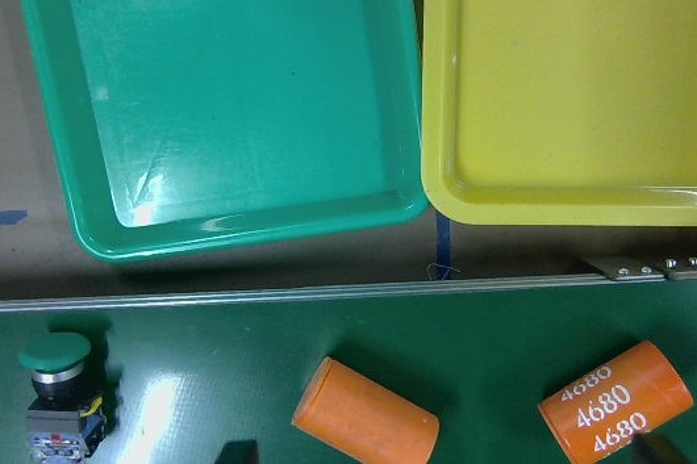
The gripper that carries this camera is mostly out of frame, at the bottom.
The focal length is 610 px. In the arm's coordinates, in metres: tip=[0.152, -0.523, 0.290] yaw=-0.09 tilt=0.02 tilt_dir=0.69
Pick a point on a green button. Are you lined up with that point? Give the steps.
Green button: pixel (53, 351)
Where the gripper would land: (411, 286)
Offset right in the image ~ -0.223 m
Offset up in the image ~ -0.033 m
Image right, in the arm's axes = (cos(yaw), sin(yaw)) = (cos(-0.09), sin(-0.09)) = (0.996, -0.090)
Image up, in the arm's axes = (-sin(yaw), cos(yaw)) = (0.090, 0.996)
Move = offset right * image right + offset up * image up = -0.223 * (0.996, -0.090) + (-0.033) * (0.090, 0.996) = (-0.225, -0.013) m
Goal = tip + move = (0.152, -0.523) + (-0.225, -0.013) = (-0.073, -0.536) m
Length of the move = sqrt((-0.225)**2 + (-0.013)**2) = 0.225 m
Lined up (within 0.02 m)? 0.225 >= 0.02, so no
